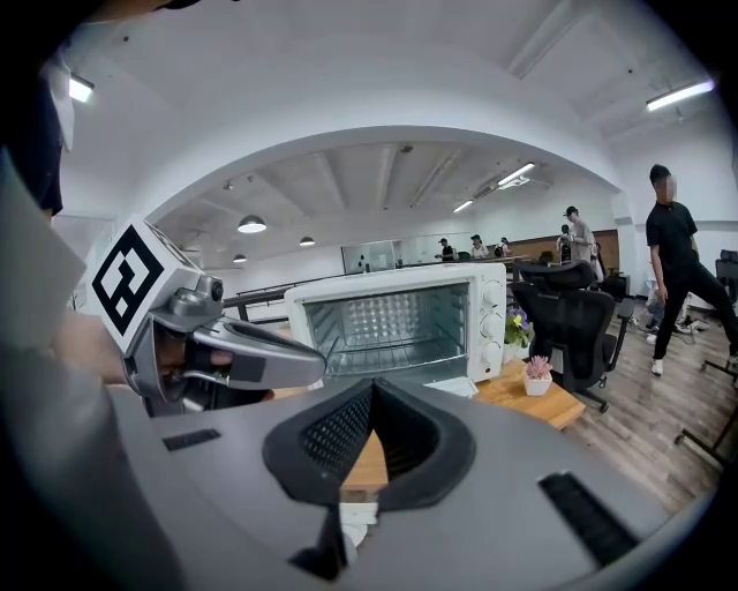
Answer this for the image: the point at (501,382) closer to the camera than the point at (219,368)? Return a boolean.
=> False
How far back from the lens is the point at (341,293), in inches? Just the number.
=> 11.6
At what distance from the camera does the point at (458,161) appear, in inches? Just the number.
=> 123.2
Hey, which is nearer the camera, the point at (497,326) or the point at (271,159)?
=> point at (497,326)
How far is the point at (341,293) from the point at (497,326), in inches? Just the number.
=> 11.9
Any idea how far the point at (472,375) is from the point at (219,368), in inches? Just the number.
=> 16.4
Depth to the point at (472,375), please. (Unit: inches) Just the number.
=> 12.9
